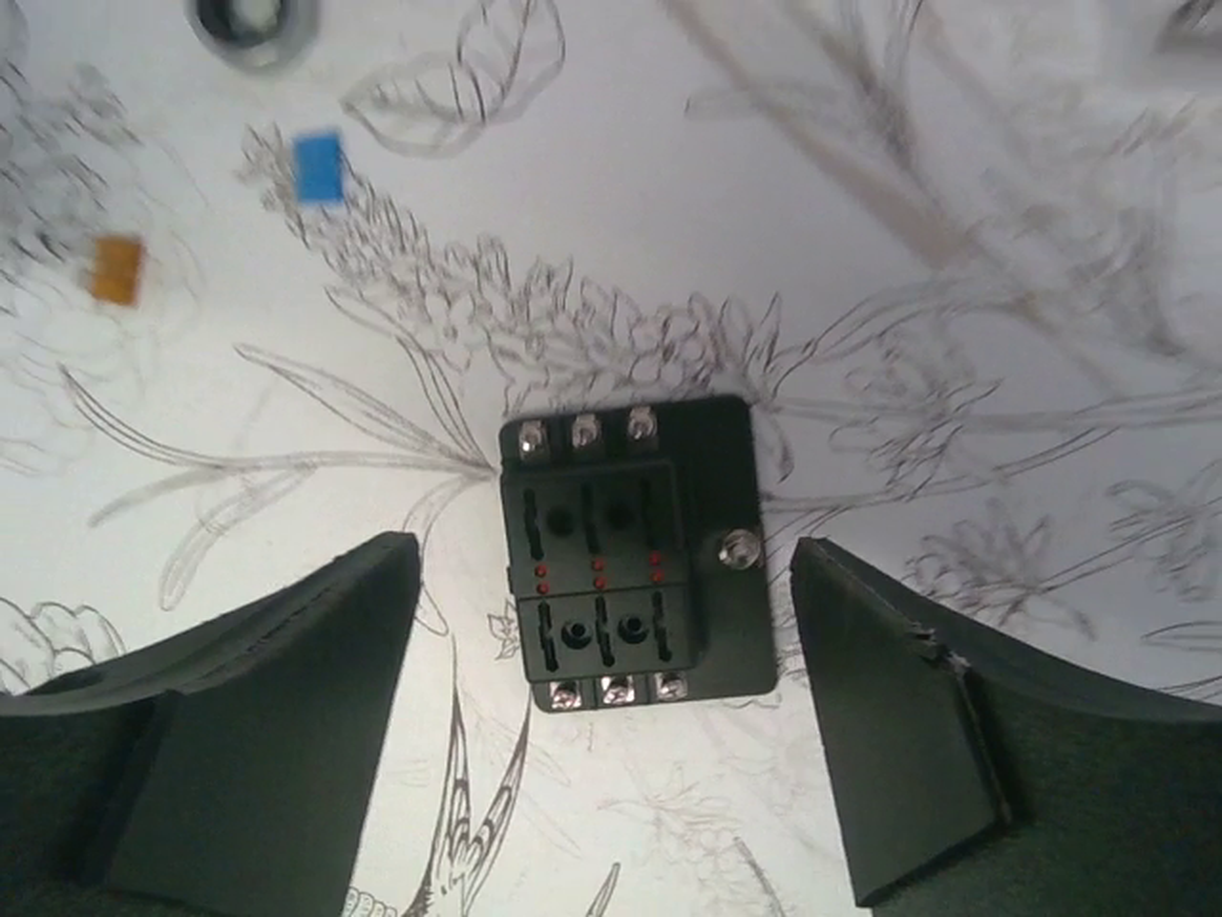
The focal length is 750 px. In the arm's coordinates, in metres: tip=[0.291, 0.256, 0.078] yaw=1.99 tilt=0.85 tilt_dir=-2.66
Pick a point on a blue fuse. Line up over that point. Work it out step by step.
Blue fuse: pixel (316, 153)
Going straight down, the gripper lands at: (608, 525)
Gap right in the picture ~ -0.084 m
Gap up in the picture ~ 0.104 m
Picture right, in the arm's axes = (cos(yaw), sin(yaw)) = (cos(1.99), sin(1.99)) = (-0.407, 0.913)
Picture up, in the arm's axes = (-sin(yaw), cos(yaw)) = (-0.913, -0.407)
Move = gap right * picture right + gap up * picture up = -0.084 * (-0.407, 0.913) + 0.104 * (-0.913, -0.407) = (-0.061, -0.119) m
Goal = tip + move = (0.291, 0.256) + (-0.061, -0.119) = (0.230, 0.137) m
Distance to move = sqrt((-0.061)**2 + (-0.119)**2) = 0.134 m
Lined up before the move (within 0.02 m)? 0.134 >= 0.02, so no
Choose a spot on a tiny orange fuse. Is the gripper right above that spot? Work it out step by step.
Tiny orange fuse: pixel (117, 253)
Going straight down, the gripper lands at: (608, 525)
Gap right in the picture ~ -0.147 m
Gap up in the picture ~ 0.079 m
Picture right, in the arm's axes = (cos(yaw), sin(yaw)) = (cos(1.99), sin(1.99)) = (-0.407, 0.913)
Picture up, in the arm's axes = (-sin(yaw), cos(yaw)) = (-0.913, -0.407)
Move = gap right * picture right + gap up * picture up = -0.147 * (-0.407, 0.913) + 0.079 * (-0.913, -0.407) = (-0.012, -0.166) m
Goal = tip + move = (0.291, 0.256) + (-0.012, -0.166) = (0.279, 0.090) m
Distance to move = sqrt((-0.012)**2 + (-0.166)**2) = 0.166 m
Lined up (within 0.02 m)? 0.166 >= 0.02, so no
